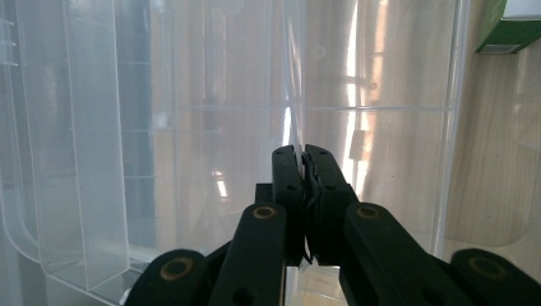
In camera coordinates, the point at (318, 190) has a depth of 8.5 centimetres.
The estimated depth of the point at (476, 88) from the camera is 23.0 centimetres.
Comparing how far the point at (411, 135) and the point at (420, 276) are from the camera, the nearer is the point at (420, 276).
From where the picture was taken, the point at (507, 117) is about 22.3 centimetres away.
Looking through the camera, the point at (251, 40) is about 27.2 centimetres away.
